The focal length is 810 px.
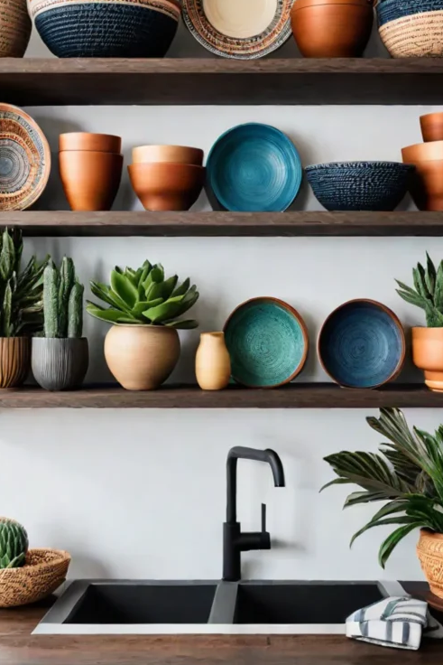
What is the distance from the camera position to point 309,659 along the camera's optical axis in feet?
5.32

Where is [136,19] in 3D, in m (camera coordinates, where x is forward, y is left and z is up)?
(1.79, 0.19, 0.70)

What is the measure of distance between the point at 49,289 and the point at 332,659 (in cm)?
99

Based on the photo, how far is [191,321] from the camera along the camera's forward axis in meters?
1.95

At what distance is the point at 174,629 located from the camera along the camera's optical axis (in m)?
1.76

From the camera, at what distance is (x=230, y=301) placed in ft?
6.88

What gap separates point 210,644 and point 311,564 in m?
0.49

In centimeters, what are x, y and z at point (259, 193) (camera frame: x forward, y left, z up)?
(205, -10, 35)

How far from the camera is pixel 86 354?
6.29 feet

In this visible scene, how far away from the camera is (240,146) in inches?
80.5

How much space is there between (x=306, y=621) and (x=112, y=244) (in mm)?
1063

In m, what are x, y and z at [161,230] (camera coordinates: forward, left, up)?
(1.97, 0.14, 0.25)

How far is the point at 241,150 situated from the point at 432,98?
0.50m

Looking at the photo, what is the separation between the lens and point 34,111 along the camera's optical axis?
82.3 inches

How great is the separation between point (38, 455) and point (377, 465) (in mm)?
857

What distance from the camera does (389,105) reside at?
6.83 ft

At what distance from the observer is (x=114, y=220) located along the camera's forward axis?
71.6 inches

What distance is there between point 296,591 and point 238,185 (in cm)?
102
